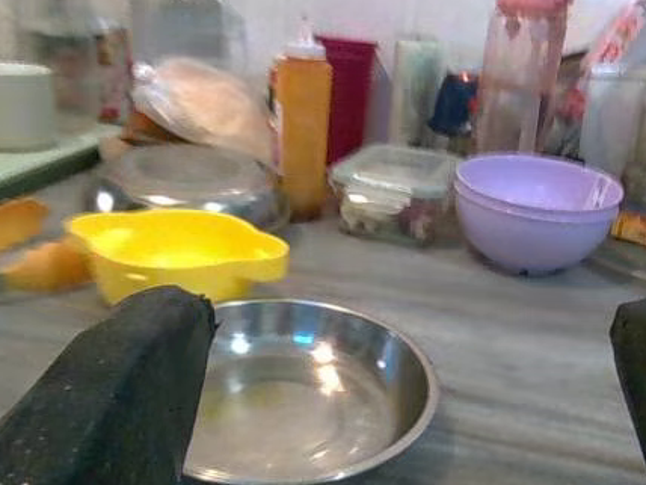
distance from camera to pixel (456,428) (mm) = 302
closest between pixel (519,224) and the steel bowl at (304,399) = steel bowl at (304,399)
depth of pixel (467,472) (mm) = 274
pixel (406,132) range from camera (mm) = 752
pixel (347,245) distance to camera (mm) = 533
